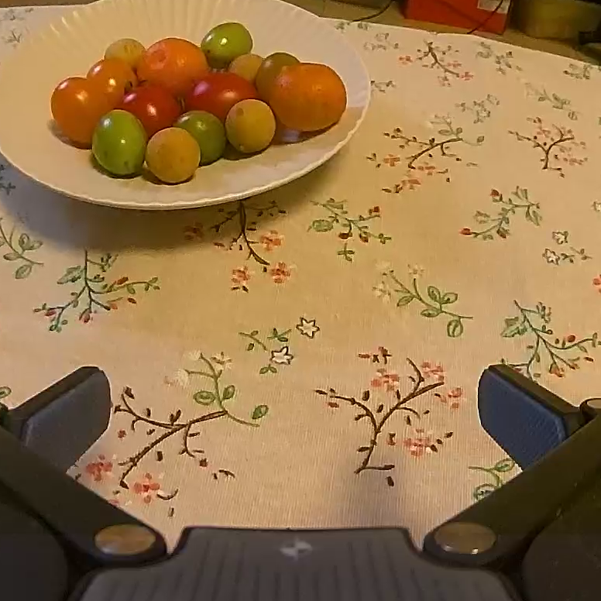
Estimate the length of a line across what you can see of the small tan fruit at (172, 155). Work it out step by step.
Actual size ~ 2.5 cm
Edge pixels: (145, 155), (200, 155)
Apparent size = 200 - 145 = 55 px
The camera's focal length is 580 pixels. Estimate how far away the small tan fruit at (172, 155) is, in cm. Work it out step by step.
Distance from the camera = focal length * actual size / apparent size = 580 * 2.5 / 55 = 26.4 cm
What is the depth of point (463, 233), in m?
0.28
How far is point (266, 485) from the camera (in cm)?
19.2
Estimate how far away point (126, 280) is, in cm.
25.0
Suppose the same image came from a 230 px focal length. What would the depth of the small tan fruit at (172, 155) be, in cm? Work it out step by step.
Distance from the camera = focal length * actual size / apparent size = 230 * 2.5 / 55 = 10.5 cm
